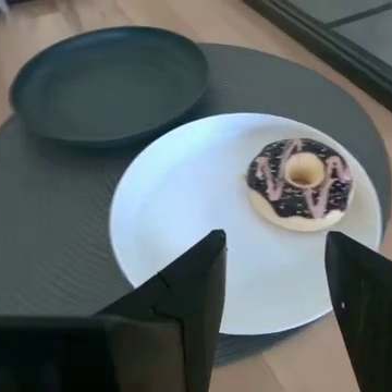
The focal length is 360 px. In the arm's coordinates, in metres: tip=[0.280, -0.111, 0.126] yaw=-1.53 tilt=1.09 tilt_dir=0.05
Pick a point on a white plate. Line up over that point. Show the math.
White plate: pixel (179, 218)
Spot straight below the gripper: (265, 378)
Error right in the image ≈ -0.062 m
Error up in the image ≈ 0.107 m
Image right, in the arm's axes = (cos(yaw), sin(yaw)) = (cos(-1.53), sin(-1.53)) = (0.041, -0.999)
Image up, in the arm's axes = (-sin(yaw), cos(yaw)) = (0.999, 0.041)
Move = error right × image right + error up × image up = -0.062 × (0.041, -0.999) + 0.107 × (0.999, 0.041) = (0.104, 0.066) m
Goal = tip + move = (0.280, -0.111) + (0.104, 0.066) = (0.384, -0.045) m
Distance to move = √(0.104² + 0.066²) = 0.123 m
Lined up before moving (within 0.02 m)? 0.123 ≥ 0.02, so no
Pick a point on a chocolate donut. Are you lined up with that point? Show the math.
Chocolate donut: pixel (299, 182)
Spot straight below the gripper: (265, 378)
Error right in the image ≈ 0.029 m
Error up in the image ≈ 0.128 m
Image right, in the arm's axes = (cos(yaw), sin(yaw)) = (cos(-1.53), sin(-1.53)) = (0.041, -0.999)
Image up, in the arm's axes = (-sin(yaw), cos(yaw)) = (0.999, 0.041)
Move = error right × image right + error up × image up = 0.029 × (0.041, -0.999) + 0.128 × (0.999, 0.041) = (0.129, -0.024) m
Goal = tip + move = (0.280, -0.111) + (0.129, -0.024) = (0.409, -0.135) m
Distance to move = √(0.129² + (-0.024)²) = 0.131 m
Lined up (within 0.02 m)? 0.131 ≥ 0.02, so no
